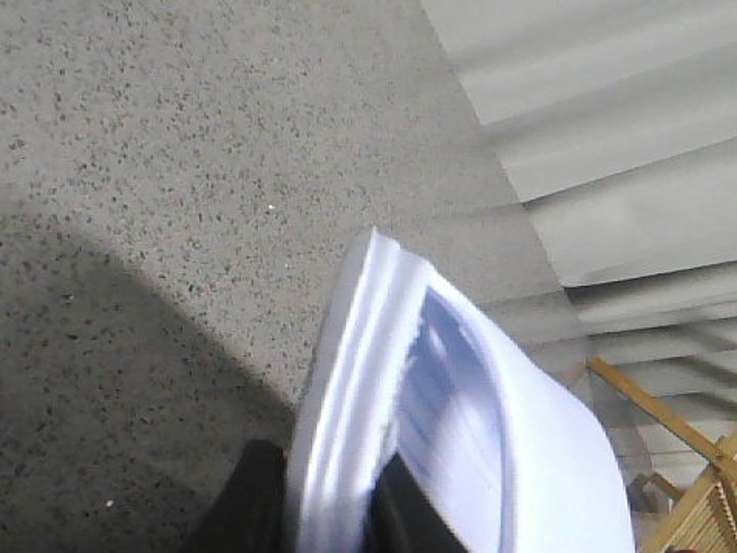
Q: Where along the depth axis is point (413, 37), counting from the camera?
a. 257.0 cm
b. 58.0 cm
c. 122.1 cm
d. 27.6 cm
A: b
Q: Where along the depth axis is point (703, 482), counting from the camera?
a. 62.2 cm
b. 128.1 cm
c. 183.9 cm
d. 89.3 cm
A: d
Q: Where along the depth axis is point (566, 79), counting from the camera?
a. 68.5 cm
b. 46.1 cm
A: a
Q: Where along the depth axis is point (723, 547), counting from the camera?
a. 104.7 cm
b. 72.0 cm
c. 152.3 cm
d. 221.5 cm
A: a
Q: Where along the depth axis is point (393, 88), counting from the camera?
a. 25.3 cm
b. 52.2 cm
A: b
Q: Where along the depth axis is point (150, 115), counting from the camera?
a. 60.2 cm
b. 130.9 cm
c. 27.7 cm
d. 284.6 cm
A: c
